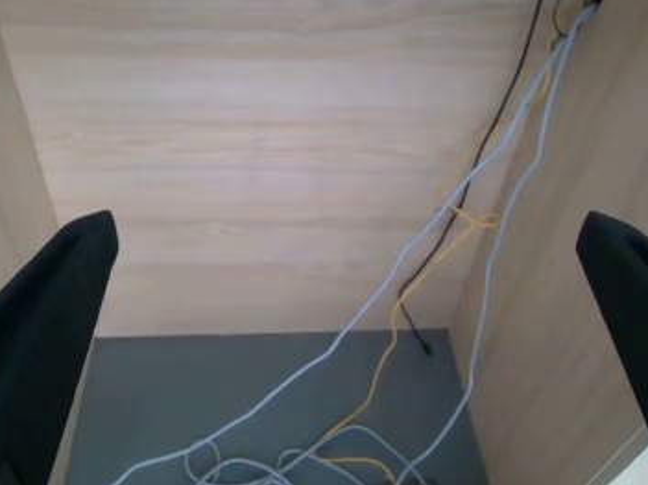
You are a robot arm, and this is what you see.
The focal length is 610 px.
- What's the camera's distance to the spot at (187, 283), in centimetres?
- 115.5 centimetres
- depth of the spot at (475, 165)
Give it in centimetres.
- 101.9 centimetres
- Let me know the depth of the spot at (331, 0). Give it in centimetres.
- 81.8 centimetres
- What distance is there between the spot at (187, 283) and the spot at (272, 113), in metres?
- 0.396 metres
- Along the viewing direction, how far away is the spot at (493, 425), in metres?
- 1.095 metres
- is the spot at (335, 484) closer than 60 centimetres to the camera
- no
